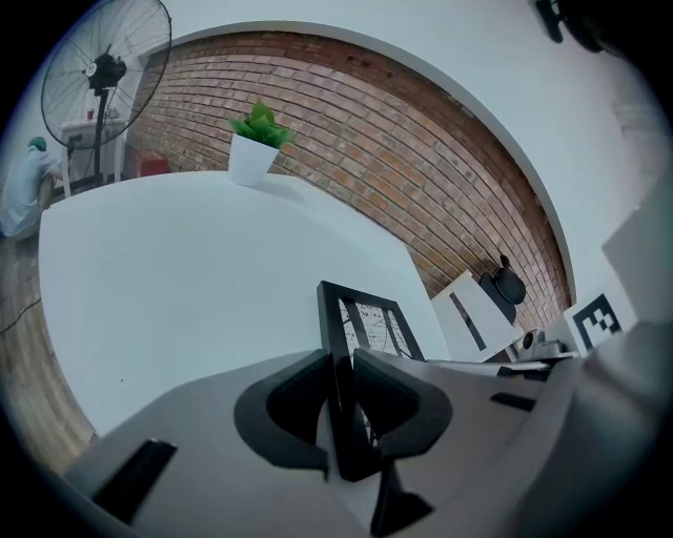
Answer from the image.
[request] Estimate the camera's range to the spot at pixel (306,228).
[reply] roughly 28.6 cm
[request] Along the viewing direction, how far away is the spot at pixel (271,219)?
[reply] roughly 24.7 cm
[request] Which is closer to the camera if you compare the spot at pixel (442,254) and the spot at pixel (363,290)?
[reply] the spot at pixel (363,290)
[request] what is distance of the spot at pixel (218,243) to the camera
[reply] roughly 14.8 cm
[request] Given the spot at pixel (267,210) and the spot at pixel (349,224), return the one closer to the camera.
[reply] the spot at pixel (267,210)
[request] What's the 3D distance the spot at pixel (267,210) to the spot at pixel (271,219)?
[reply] roughly 3.1 cm
